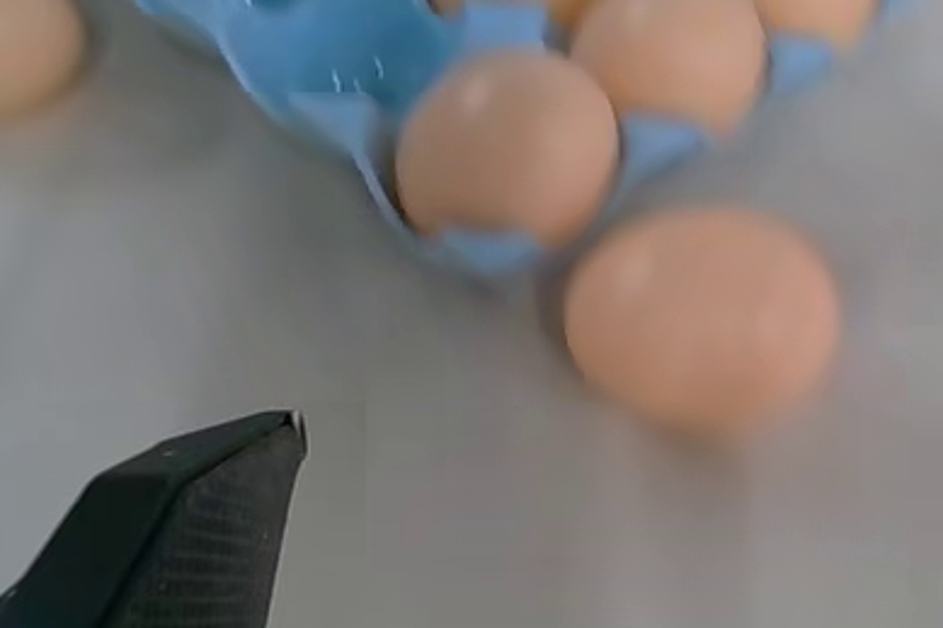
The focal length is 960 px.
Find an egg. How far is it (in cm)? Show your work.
Position in the image: (701, 314)
Endpoints: (561, 322), (839, 322)
Size in the image = 839 - 561 = 278 px
Real size ~ 5.5 cm
Distance from the camera = focal length * real size / size in the image = 960 * 5.5 / 278 = 19.0 cm
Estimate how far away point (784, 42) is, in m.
0.235
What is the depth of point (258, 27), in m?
0.223
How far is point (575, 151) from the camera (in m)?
0.189
